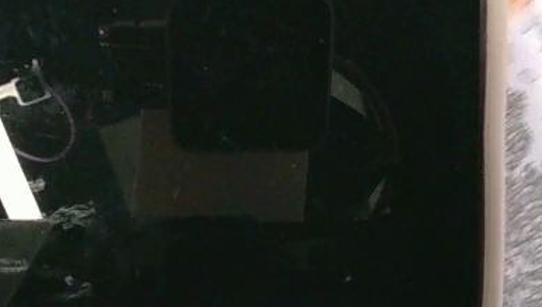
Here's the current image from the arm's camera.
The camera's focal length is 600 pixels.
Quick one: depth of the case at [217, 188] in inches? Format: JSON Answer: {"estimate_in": 3.2}
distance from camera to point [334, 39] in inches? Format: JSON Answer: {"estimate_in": 3.2}
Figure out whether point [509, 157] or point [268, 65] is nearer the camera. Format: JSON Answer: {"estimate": "point [268, 65]"}
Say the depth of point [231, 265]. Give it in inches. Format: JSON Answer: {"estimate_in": 3.2}
